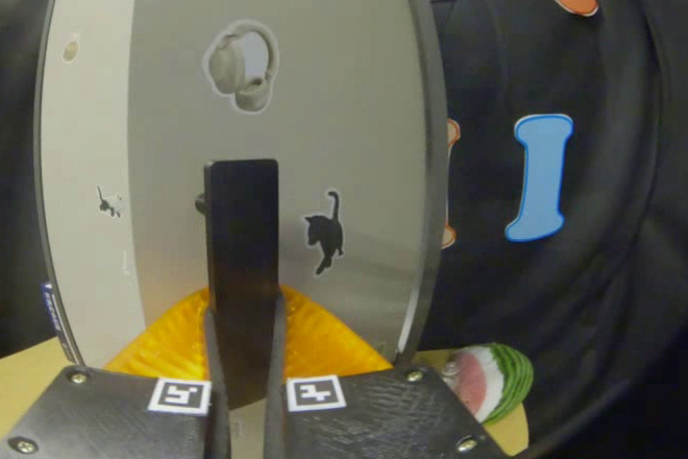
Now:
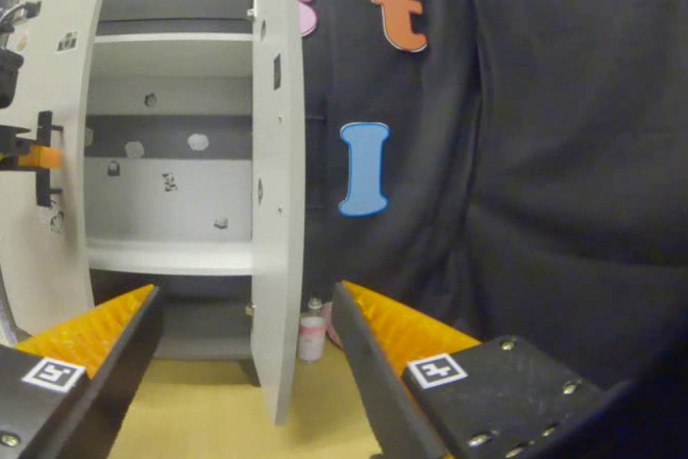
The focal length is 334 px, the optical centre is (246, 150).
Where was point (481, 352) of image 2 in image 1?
on the gripper
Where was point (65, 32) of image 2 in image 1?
[70, 38]
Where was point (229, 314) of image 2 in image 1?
hidden
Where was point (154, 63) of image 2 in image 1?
hidden
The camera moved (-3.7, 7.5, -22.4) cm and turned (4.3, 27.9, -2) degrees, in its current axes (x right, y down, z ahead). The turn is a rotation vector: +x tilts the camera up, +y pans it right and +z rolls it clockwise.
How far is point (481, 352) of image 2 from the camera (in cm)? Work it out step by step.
In image 1: it moves with the camera, so can't triangulate
Depth ~ 6.5 cm
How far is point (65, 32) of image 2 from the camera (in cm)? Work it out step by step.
In image 1: (70, 38)
Lens distortion: too large to triangulate
Depth ~ 42.3 cm
